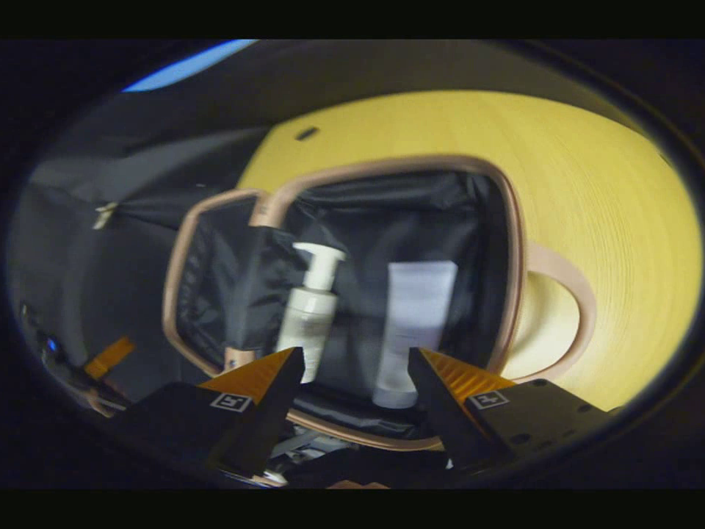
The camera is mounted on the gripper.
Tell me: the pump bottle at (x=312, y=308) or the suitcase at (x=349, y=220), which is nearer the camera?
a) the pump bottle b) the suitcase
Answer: a
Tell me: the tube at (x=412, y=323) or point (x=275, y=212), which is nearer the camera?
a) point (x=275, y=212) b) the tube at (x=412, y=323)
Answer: b
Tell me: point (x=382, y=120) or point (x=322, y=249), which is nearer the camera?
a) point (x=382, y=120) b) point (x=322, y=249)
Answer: b
